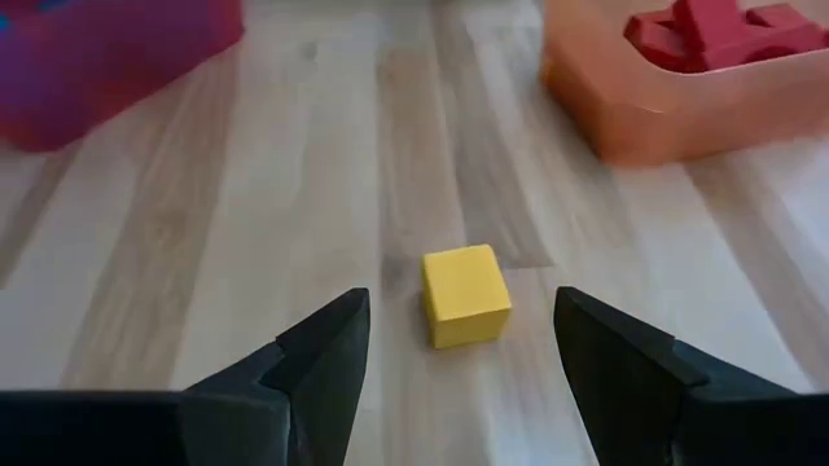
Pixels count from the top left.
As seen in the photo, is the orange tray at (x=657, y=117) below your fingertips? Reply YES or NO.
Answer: NO.
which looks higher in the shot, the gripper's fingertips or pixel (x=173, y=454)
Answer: The gripper's fingertips are higher in the shot.
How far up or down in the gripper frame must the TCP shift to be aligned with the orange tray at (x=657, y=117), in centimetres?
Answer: The gripper's vertical error to the orange tray at (x=657, y=117), expressed in its own frame, is 3.8 centimetres up.
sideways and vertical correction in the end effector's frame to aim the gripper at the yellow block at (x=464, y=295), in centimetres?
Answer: In the tool frame, pointing the fingers straight at the yellow block at (x=464, y=295) calls for a shift of 0.6 centimetres to the right and 2.3 centimetres down.
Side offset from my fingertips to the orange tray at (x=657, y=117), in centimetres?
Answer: The side offset from the fingertips to the orange tray at (x=657, y=117) works out to 10.5 centimetres to the right.
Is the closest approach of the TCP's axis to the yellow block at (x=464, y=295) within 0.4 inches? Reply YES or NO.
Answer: NO.
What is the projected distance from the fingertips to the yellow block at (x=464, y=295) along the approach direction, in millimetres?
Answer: The gripper's remaining advance to be level with the yellow block at (x=464, y=295) is 47 millimetres.
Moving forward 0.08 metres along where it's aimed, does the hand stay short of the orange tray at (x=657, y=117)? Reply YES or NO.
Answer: YES.
